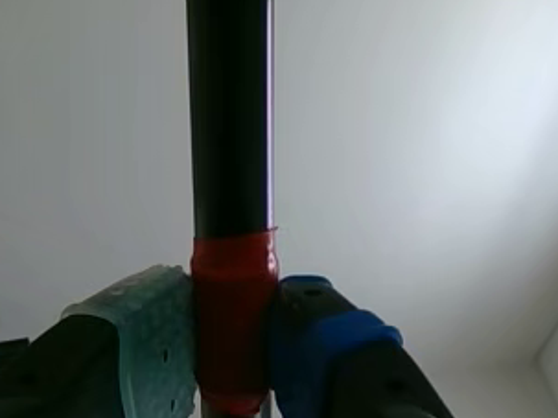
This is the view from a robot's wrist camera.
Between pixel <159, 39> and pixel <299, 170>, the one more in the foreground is pixel <159, 39>.
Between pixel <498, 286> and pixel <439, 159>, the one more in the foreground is pixel <439, 159>.
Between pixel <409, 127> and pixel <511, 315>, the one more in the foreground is pixel <409, 127>.
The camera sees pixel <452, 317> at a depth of 2.44 metres.
